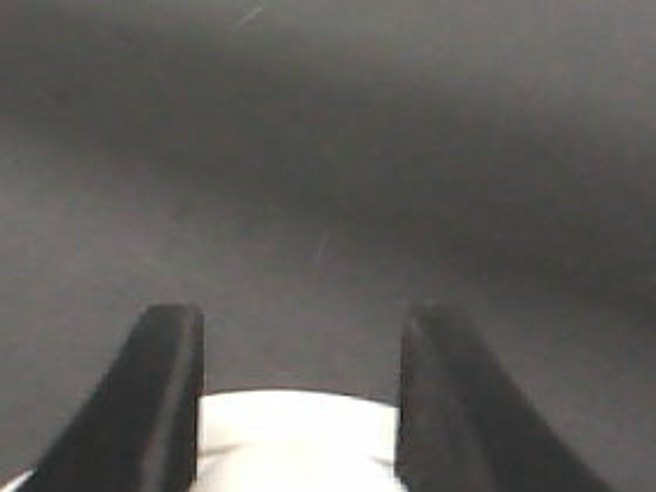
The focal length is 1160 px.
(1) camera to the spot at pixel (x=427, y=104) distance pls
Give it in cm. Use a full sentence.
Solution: The camera is separated from the spot at pixel (x=427, y=104) by 38.2 cm.
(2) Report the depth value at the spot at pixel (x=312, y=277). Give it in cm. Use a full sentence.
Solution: Relative to the camera, the spot at pixel (x=312, y=277) sits at a depth of 30.9 cm.
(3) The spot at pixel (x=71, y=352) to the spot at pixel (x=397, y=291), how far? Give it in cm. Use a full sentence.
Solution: The spot at pixel (x=71, y=352) and the spot at pixel (x=397, y=291) are 8.4 cm apart.
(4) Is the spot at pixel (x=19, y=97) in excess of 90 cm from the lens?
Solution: No.
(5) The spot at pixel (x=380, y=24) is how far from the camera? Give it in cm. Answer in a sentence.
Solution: The distance between the camera and the spot at pixel (x=380, y=24) comes out to 42.7 cm.
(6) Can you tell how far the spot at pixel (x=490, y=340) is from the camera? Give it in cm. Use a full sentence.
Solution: The spot at pixel (x=490, y=340) lies at roughly 30.3 cm from the camera.
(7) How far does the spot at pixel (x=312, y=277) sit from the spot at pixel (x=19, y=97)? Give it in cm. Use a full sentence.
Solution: The 3D distance between the spot at pixel (x=19, y=97) and the spot at pixel (x=312, y=277) comes to 13.0 cm.
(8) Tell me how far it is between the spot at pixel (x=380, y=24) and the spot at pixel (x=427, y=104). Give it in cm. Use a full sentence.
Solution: The spot at pixel (x=380, y=24) and the spot at pixel (x=427, y=104) sit about 5.9 cm from each other.
